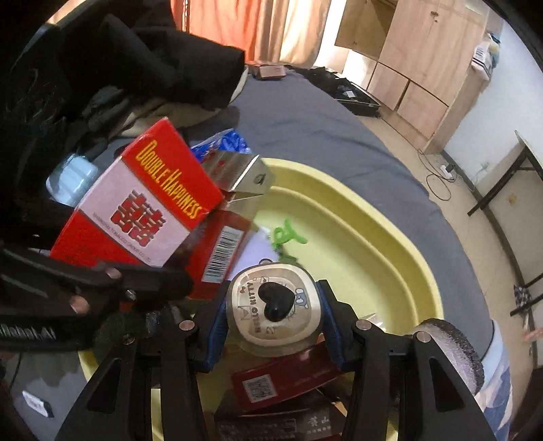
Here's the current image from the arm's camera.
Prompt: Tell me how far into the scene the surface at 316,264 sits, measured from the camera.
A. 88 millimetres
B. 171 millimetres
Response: B

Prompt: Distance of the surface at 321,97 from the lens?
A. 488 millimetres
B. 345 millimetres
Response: B

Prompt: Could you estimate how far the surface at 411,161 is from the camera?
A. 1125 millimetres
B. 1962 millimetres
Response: A

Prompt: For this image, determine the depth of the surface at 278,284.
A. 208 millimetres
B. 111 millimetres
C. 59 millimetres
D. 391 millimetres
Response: B

